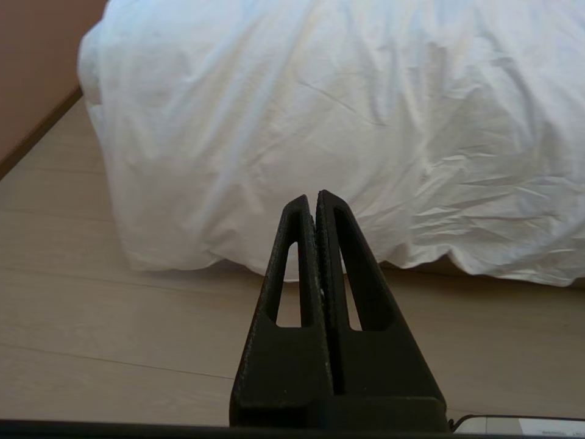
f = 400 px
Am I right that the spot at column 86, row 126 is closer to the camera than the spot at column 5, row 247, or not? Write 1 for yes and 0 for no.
0
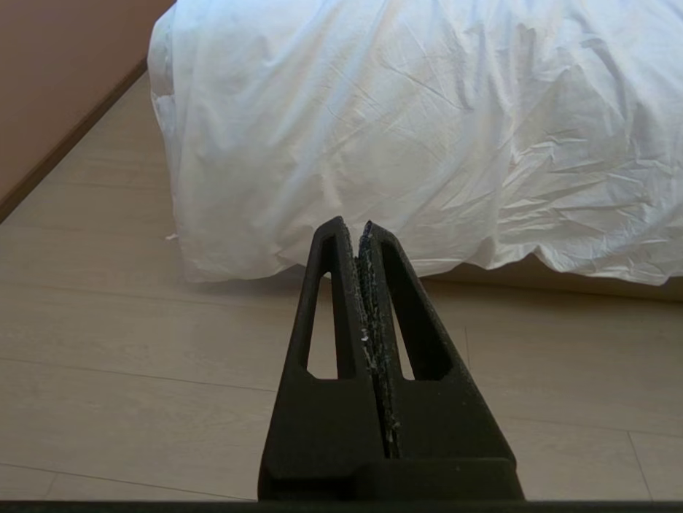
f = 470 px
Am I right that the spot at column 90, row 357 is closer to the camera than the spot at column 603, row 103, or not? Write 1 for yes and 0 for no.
0
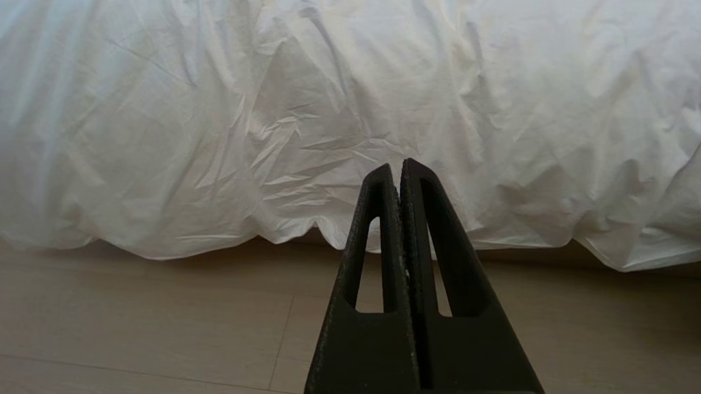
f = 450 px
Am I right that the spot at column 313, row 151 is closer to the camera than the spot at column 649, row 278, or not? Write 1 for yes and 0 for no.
1
